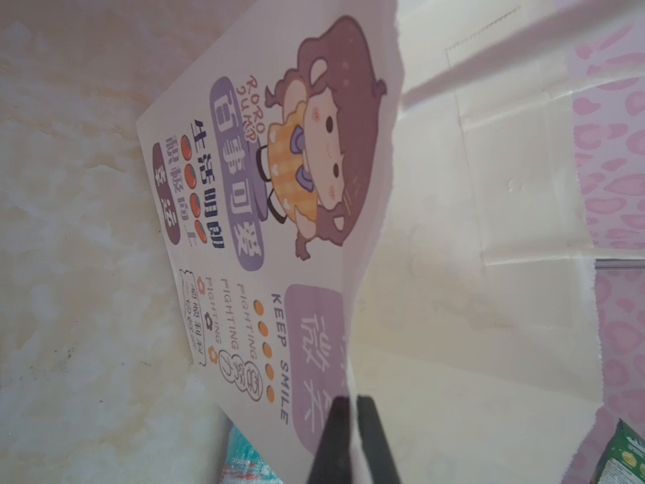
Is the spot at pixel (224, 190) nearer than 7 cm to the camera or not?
No
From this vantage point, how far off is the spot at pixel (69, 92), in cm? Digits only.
27.9
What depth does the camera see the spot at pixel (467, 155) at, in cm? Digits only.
19.2
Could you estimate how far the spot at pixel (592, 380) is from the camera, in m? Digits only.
0.183
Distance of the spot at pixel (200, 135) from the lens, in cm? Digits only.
16.7
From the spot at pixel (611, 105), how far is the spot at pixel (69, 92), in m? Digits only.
0.643
